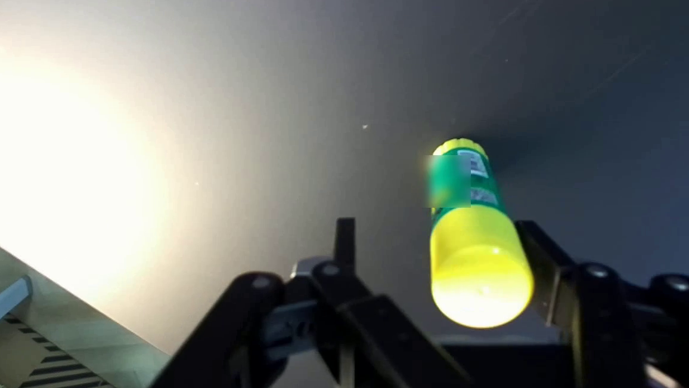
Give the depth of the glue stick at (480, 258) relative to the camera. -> 14.1 centimeters
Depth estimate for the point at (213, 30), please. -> 21.7 centimeters
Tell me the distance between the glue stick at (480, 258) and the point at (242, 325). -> 8.0 centimeters
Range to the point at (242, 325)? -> 9.9 centimeters
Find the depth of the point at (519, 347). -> 9.4 centimeters
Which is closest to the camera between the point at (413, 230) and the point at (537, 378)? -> the point at (537, 378)
